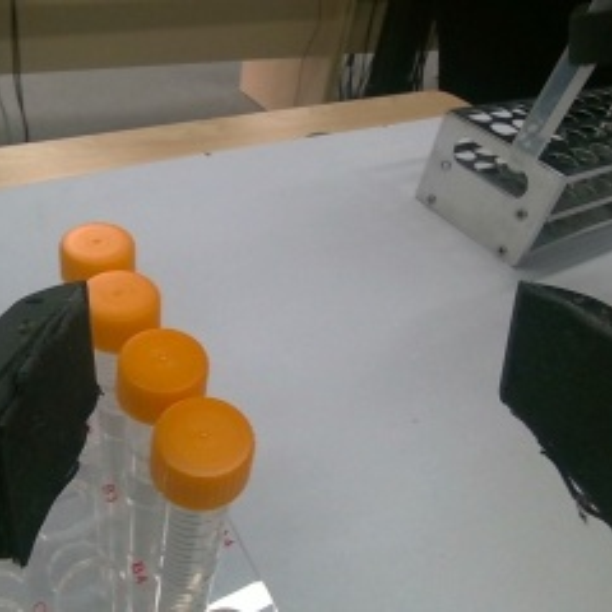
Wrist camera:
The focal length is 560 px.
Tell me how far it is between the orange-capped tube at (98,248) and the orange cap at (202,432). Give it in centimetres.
6.6
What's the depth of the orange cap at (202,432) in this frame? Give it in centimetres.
11.1
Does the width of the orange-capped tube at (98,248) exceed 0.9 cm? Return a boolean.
True
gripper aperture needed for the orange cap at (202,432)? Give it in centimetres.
1.9
